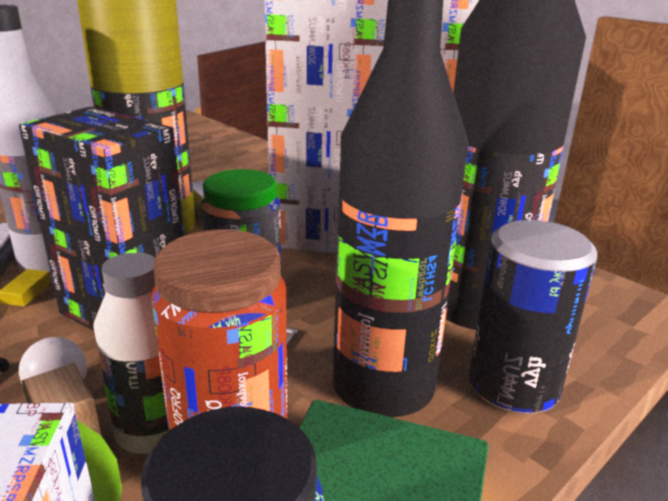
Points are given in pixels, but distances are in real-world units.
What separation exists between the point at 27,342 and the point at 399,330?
0.300m

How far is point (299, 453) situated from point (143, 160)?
280 millimetres

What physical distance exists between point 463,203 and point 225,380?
0.253m

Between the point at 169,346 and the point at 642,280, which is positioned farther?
the point at 642,280

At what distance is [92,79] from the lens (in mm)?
578

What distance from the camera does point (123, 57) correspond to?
55.3cm

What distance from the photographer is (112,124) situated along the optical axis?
0.449 meters

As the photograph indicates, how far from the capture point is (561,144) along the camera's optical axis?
1.505 feet

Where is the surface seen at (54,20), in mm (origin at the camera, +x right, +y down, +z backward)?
(-1429, -1177, -3157)

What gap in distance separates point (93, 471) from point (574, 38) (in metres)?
0.392

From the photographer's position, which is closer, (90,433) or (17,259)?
(90,433)

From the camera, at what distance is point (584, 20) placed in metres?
2.463

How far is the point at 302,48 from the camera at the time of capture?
0.541 m

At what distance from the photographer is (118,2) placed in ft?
1.745

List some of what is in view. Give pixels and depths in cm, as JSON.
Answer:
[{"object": "jar", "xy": [220, 324], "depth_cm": 28.9}, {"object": "bottle", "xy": [131, 352], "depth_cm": 35.2}]

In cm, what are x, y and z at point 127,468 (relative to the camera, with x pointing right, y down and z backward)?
(-12.7, 13.4, -37.8)

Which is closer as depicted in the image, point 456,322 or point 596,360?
point 596,360

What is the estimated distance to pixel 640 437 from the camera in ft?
4.930
